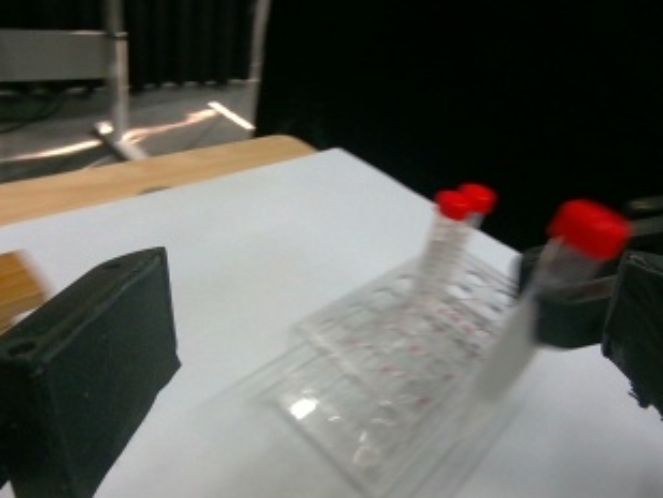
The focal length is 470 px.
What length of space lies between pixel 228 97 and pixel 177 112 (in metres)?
0.362

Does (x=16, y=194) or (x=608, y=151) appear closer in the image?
(x=16, y=194)

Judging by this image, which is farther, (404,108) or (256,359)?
(404,108)

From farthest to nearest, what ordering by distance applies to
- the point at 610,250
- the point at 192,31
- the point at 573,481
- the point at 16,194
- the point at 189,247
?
the point at 192,31
the point at 16,194
the point at 189,247
the point at 573,481
the point at 610,250

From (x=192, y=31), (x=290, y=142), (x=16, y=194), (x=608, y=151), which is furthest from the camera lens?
(x=192, y=31)

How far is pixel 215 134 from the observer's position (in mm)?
1978

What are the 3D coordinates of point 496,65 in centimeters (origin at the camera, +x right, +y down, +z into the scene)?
(39.1, -43.5, 108.9)

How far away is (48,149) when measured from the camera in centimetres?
160.5

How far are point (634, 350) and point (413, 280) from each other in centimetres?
22.5

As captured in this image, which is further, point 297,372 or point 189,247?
point 189,247

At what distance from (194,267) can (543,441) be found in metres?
0.286

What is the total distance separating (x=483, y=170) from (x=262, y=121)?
29.78 inches

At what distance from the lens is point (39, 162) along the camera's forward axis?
60.24 inches

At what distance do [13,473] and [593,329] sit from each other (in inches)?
6.36

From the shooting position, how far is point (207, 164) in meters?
0.555

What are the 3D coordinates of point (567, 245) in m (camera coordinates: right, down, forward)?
(0.077, -0.001, 0.149)

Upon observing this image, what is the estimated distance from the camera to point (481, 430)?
305 millimetres

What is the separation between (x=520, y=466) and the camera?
0.288 m

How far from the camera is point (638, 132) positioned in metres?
0.926

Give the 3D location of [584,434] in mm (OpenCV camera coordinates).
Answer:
(178, 131, 320)

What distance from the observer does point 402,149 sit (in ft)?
4.494

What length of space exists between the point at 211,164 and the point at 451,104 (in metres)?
0.840

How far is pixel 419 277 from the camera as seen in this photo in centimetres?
30.9
